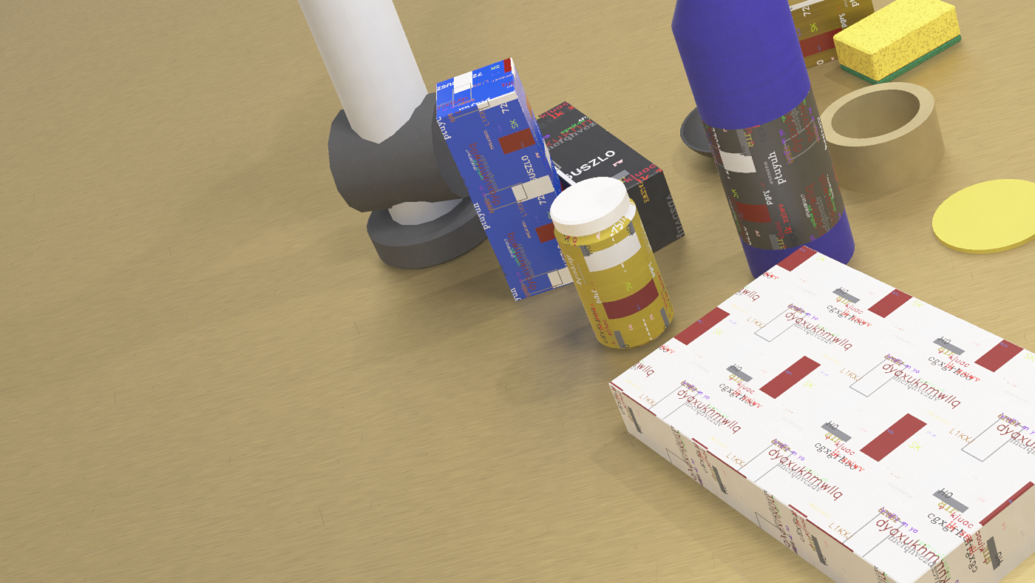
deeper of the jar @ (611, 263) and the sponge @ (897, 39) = the sponge
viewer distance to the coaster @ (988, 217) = 1.2 meters
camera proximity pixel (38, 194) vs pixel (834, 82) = pixel (834, 82)
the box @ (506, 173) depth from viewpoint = 1.3 meters
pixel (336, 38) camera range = 1.4 meters
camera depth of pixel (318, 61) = 2.0 meters
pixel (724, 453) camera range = 1.0 meters
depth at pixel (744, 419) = 1.0 meters
